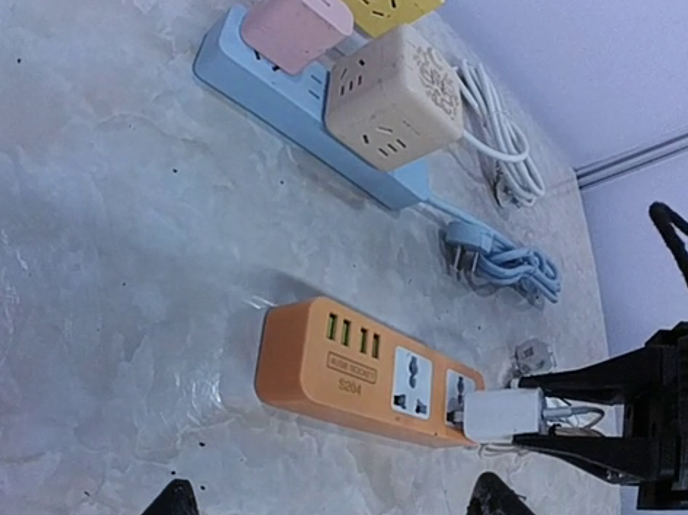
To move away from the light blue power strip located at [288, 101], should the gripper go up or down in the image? down
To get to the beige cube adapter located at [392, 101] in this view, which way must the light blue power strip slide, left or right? right
